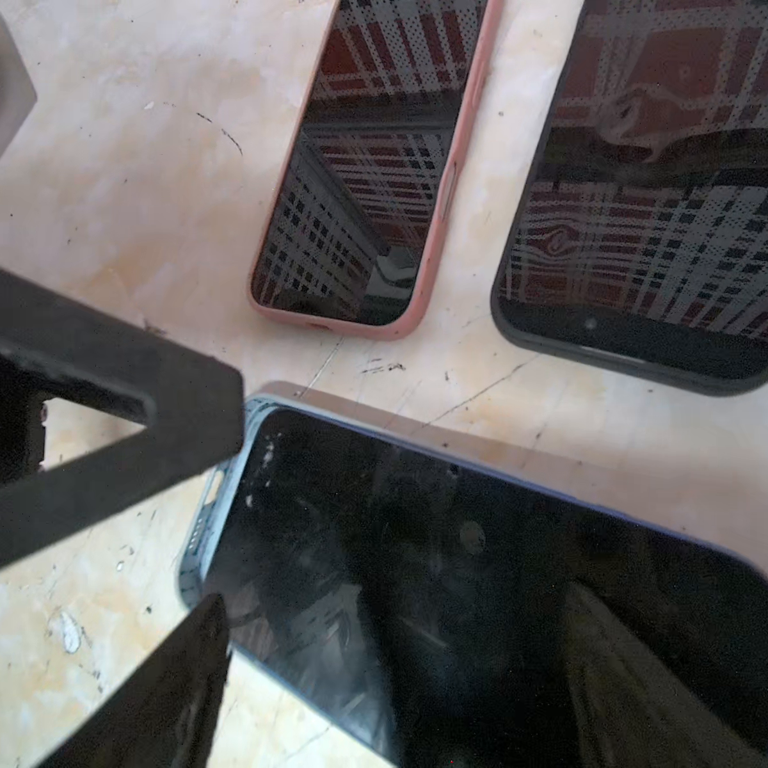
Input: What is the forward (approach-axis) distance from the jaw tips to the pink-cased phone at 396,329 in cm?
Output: 7.3 centimeters
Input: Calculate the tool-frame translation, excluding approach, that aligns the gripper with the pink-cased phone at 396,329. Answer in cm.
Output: right 0.4 centimeters, then up 3.6 centimeters
